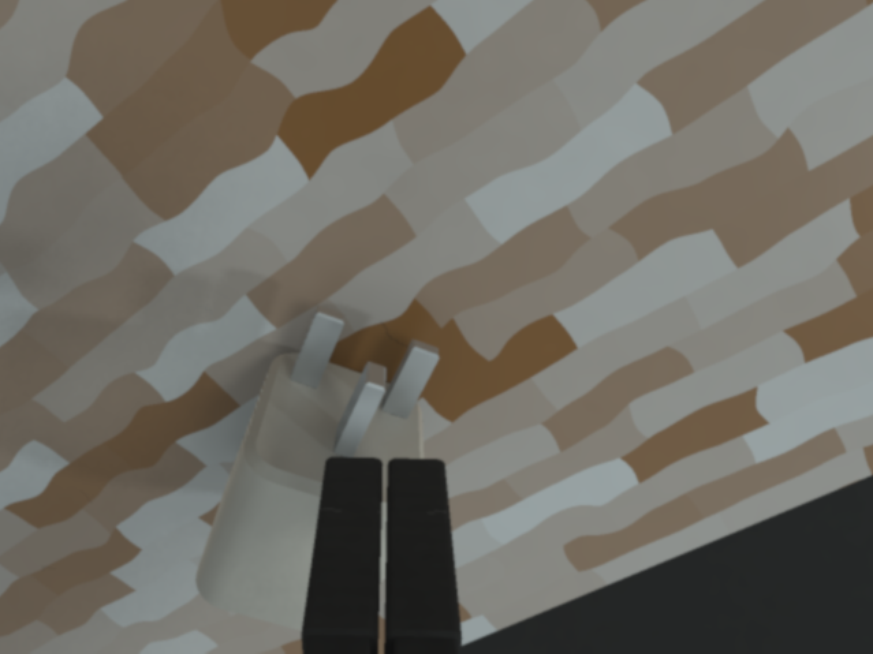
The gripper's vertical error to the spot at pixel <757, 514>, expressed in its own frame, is six centimetres down.
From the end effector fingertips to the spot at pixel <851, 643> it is twenty centimetres.
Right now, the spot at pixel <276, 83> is eight centimetres from the gripper tips.
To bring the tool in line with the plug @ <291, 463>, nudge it left.
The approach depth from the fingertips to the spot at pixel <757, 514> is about five centimetres.
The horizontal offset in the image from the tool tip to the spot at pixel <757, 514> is ten centimetres right.
